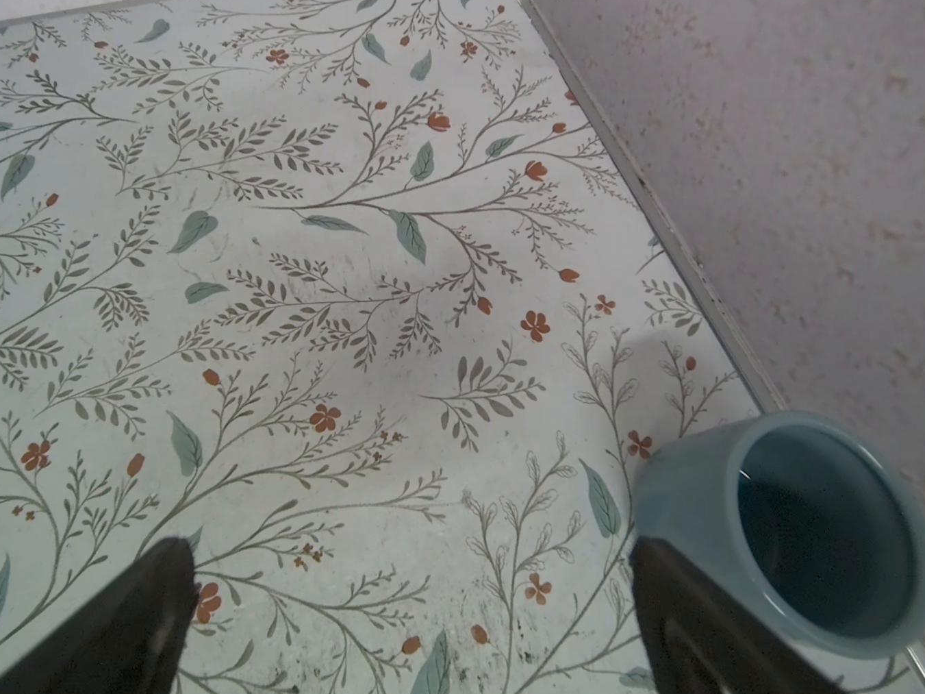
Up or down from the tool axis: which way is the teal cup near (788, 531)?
Down.
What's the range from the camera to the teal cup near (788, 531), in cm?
21.9 cm.
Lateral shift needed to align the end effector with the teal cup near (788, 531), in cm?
17.8 cm right.
